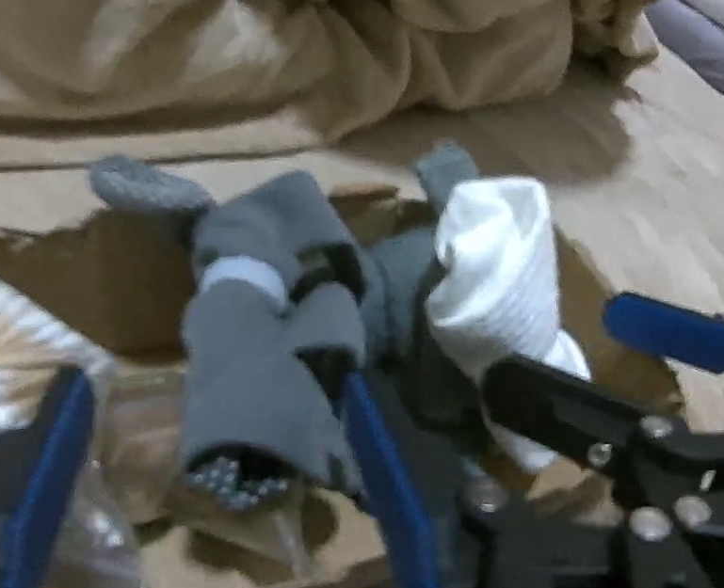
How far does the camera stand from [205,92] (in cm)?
30.6

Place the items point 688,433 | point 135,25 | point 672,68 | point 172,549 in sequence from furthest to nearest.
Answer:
point 672,68 > point 135,25 > point 172,549 > point 688,433

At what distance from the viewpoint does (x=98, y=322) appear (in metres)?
0.195

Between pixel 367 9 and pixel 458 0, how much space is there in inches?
2.47

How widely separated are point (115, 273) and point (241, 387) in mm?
85

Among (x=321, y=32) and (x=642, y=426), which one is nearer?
(x=642, y=426)

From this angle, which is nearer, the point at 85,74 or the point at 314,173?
the point at 85,74

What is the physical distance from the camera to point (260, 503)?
138mm

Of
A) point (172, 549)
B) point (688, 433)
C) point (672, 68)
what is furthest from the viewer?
point (672, 68)

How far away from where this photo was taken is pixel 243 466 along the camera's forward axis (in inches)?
4.96

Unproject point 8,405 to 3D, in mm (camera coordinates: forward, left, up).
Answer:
(106, 74, -26)

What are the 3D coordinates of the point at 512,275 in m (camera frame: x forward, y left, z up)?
(0.164, -0.044, 0.005)

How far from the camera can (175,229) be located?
171 millimetres

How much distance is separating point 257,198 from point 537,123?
395 millimetres

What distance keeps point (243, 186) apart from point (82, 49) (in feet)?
0.385

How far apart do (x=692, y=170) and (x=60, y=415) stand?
24.79 inches

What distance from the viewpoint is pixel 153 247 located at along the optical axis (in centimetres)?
18.6

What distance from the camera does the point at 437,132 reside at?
420 millimetres

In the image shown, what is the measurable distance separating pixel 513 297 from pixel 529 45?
0.356 meters

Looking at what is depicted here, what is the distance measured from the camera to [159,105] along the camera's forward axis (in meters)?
0.298

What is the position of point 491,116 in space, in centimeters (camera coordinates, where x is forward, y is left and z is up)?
(47.3, -11.7, 14.7)

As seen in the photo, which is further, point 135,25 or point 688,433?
point 135,25

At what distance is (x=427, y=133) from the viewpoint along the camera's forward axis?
0.413m
